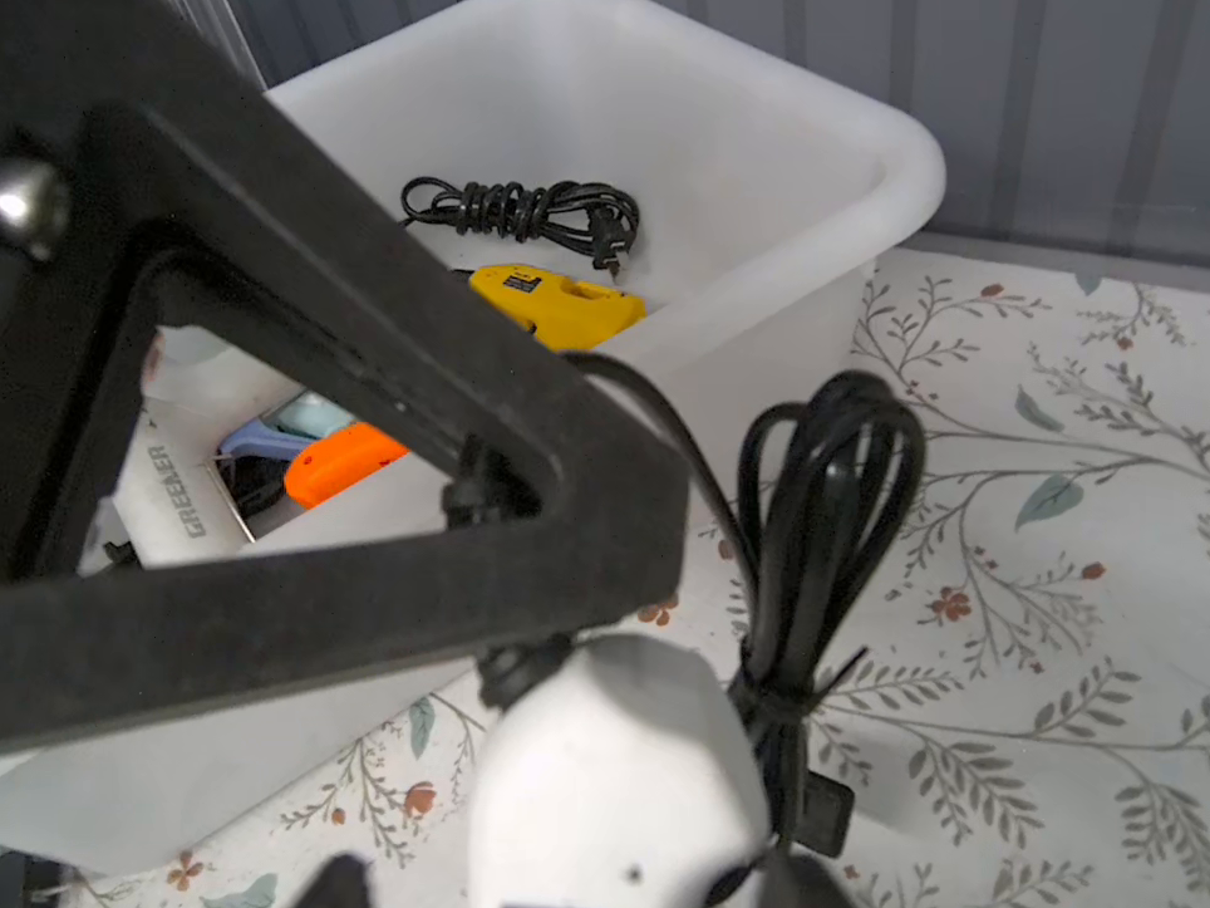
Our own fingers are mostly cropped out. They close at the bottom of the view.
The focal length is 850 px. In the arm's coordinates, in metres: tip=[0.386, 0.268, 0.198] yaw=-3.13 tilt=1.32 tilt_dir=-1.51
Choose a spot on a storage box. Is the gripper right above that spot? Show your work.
Storage box: pixel (915, 158)
Going straight down, the gripper lands at: (586, 899)
Error right in the image ≈ 0.105 m
Error up in the image ≈ 0.237 m
Image right, in the arm's axes = (cos(yaw), sin(yaw)) = (cos(-3.13), sin(-3.13)) = (-1.000, -0.012)
Image up, in the arm's axes = (-sin(yaw), cos(yaw)) = (0.012, -1.000)
Move = error right · image right + error up · image up = 0.105 · (-1.000, -0.012) + 0.237 · (0.012, -1.000) = (-0.102, -0.238) m
Target = tip + move = (0.386, 0.268) + (-0.102, -0.238) = (0.284, 0.030) m
Length of the move = √((-0.102)² + (-0.238)²) = 0.259 m
Lined up (within 0.02 m)? 0.259 ≥ 0.02, so no
